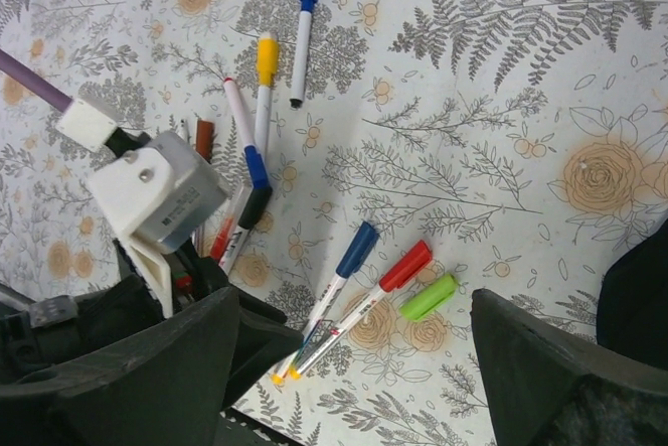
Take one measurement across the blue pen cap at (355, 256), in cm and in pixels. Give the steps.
Actual size ≈ 4.1 cm
Edge pixels: (344, 277), (372, 226)
Size in the image = √((372 − 344)² + (277 − 226)²) = 58 px
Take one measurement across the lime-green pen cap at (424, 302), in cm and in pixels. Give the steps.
Actual size ≈ 4.0 cm
Edge pixels: (405, 316), (455, 280)
Size in the image = √((455 − 405)² + (316 − 280)²) = 62 px
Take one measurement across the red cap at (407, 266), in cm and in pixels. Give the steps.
Actual size ≈ 4.1 cm
Edge pixels: (385, 290), (427, 247)
Size in the image = √((427 − 385)² + (290 − 247)²) = 60 px
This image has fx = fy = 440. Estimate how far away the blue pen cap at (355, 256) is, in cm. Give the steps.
Distance from the camera = focal length × actual size ÷ size in the image = 440 × 4.1 ÷ 58 = 31.1 cm
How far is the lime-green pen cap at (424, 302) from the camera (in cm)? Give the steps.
Distance from the camera = focal length × actual size ÷ size in the image = 440 × 4.0 ÷ 62 = 28.4 cm
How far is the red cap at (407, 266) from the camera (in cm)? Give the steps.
Distance from the camera = focal length × actual size ÷ size in the image = 440 × 4.1 ÷ 60 = 30.1 cm
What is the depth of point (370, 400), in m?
0.307
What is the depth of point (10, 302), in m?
0.485
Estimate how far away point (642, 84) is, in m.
0.243
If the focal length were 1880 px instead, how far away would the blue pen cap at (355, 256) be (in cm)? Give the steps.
Distance from the camera = focal length × actual size ÷ size in the image = 1880 × 4.1 ÷ 58 = 132.9 cm
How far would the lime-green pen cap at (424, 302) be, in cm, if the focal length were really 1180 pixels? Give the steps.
Distance from the camera = focal length × actual size ÷ size in the image = 1180 × 4.0 ÷ 62 = 76.1 cm
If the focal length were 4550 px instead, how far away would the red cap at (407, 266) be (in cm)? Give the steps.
Distance from the camera = focal length × actual size ÷ size in the image = 4550 × 4.1 ÷ 60 = 310.9 cm
